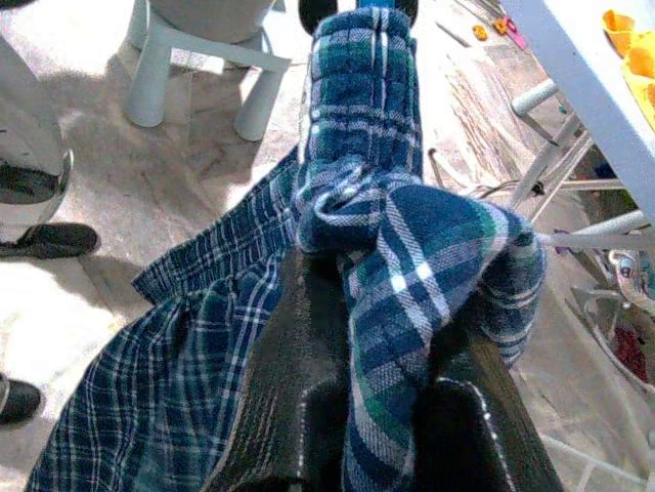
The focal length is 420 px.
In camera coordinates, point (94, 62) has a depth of 931mm.
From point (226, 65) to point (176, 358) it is 1127mm.
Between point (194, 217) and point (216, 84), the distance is 380mm.
